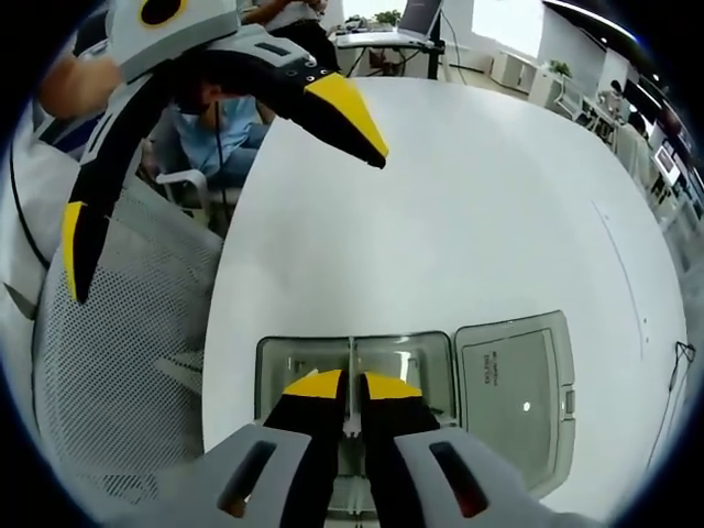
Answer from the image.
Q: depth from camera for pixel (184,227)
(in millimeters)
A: 186 millimeters, roughly.
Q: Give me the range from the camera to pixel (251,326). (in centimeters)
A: The camera is 18.0 centimeters from pixel (251,326).
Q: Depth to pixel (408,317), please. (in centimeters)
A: Around 17.6 centimeters.
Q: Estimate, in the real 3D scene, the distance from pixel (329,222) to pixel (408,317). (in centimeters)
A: approx 11.7 centimeters
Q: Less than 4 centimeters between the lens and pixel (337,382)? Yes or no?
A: no
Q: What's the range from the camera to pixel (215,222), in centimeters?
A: I'd say 85.7 centimeters.
